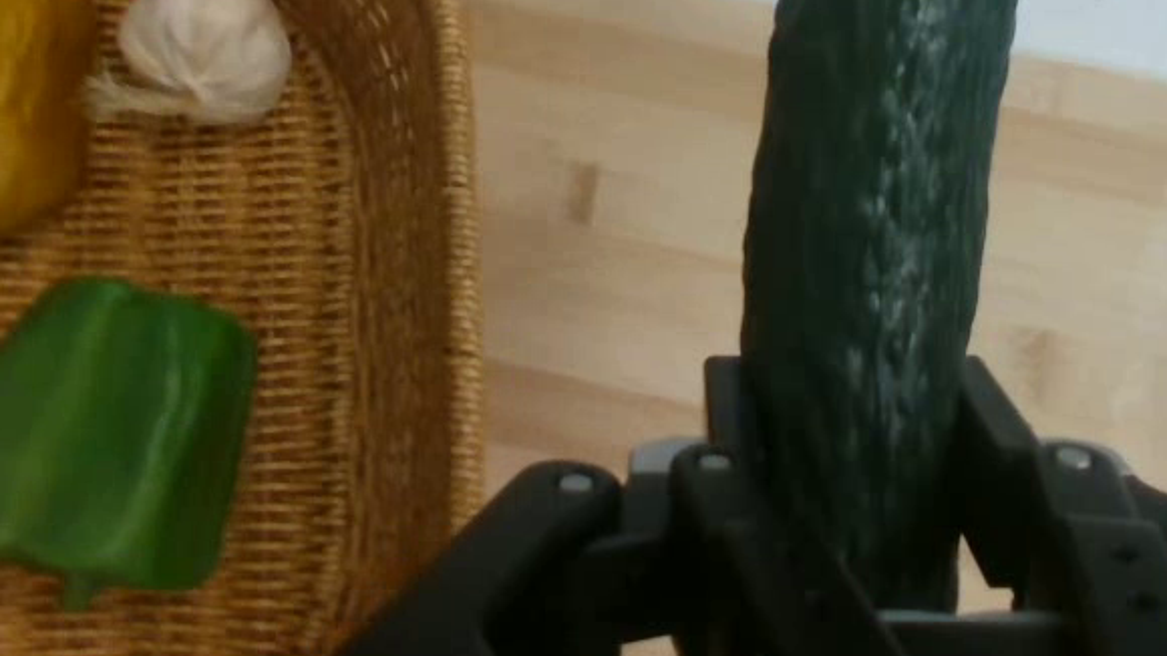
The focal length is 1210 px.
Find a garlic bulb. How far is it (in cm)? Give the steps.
Pixel: (204, 41)
Opposite edges: (119, 52), (288, 41)
Span in the image = sqrt((288 - 119)^2 + (52 - 41)^2) = 169 px
Physical span: about 5.0 cm
Distance = focal length * physical span / span in the image = 1210 * 5.0 / 169 = 35.8 cm
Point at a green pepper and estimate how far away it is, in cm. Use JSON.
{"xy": [111, 435], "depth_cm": 32.3}
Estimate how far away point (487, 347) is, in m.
0.40
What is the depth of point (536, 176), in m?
0.41
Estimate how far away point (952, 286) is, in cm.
15.6
